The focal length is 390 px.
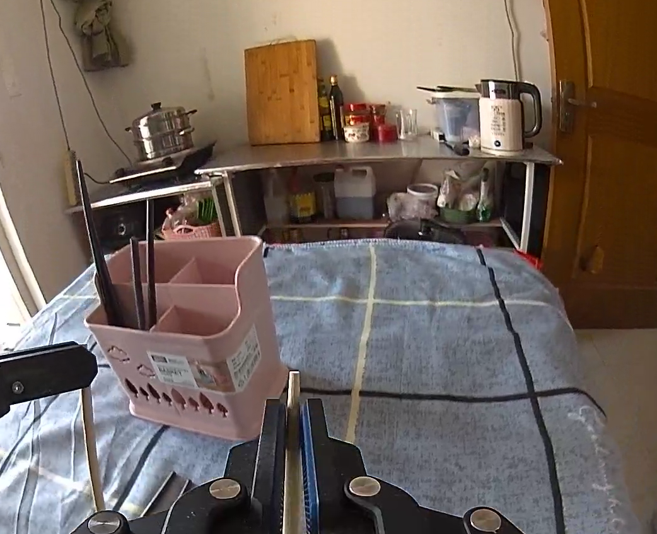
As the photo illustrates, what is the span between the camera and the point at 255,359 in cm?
29.4

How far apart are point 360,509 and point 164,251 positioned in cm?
31.8

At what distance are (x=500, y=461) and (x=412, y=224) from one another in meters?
1.205

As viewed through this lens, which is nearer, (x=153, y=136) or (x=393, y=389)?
(x=393, y=389)

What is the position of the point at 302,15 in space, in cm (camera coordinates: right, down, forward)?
(-7.4, -104.1, 135.2)

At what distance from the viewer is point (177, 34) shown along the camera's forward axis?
1426 mm

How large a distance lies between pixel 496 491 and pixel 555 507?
48mm

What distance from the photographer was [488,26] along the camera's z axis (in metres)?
1.251

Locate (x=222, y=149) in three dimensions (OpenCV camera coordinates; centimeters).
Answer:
(-45.9, -53.4, 164.3)

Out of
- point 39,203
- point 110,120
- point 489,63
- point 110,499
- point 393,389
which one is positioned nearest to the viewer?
point 110,499

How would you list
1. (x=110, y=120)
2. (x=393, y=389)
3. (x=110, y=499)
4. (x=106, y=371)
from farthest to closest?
1. (x=110, y=120)
2. (x=106, y=371)
3. (x=393, y=389)
4. (x=110, y=499)

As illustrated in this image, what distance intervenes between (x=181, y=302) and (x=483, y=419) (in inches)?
10.46

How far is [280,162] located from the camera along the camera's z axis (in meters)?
1.194

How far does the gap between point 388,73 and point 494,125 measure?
561 millimetres

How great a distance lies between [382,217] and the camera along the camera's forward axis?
5.082 ft

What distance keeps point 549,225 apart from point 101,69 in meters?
2.013

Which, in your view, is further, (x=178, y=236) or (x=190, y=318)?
(x=178, y=236)

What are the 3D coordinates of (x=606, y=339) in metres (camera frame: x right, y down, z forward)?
(1.187, 0.258, 1.315)

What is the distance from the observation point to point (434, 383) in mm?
327

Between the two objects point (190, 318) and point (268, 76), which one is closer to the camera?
point (190, 318)

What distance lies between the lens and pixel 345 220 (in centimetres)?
157.6

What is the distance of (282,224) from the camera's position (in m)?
1.618

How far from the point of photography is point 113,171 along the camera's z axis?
1.592 metres
